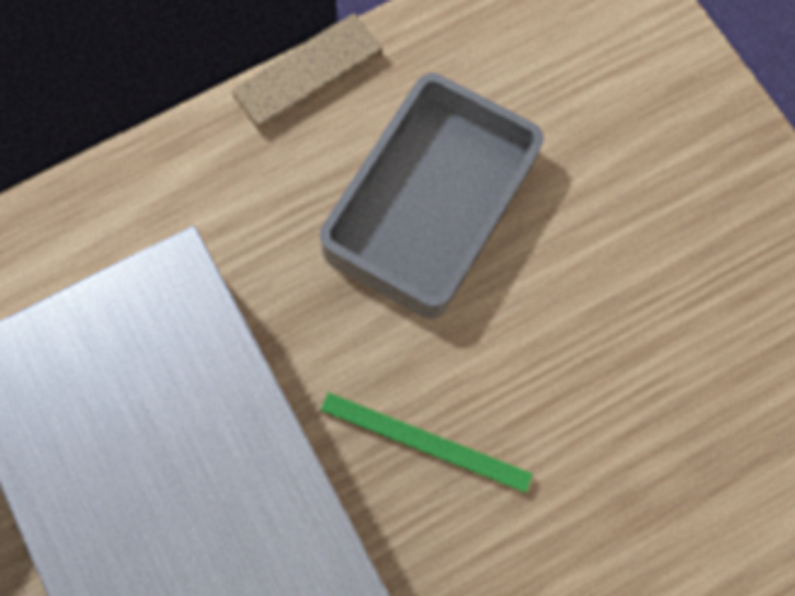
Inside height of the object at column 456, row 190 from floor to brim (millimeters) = 15
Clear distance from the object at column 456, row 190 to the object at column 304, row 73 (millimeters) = 27
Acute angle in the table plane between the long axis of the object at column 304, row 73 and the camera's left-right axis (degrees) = 35
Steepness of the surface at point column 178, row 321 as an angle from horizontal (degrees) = 0
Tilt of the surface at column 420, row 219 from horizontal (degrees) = 0
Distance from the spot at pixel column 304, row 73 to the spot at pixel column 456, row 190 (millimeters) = 87
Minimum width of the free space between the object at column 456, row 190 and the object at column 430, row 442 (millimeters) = 46
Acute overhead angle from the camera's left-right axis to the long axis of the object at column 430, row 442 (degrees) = 21
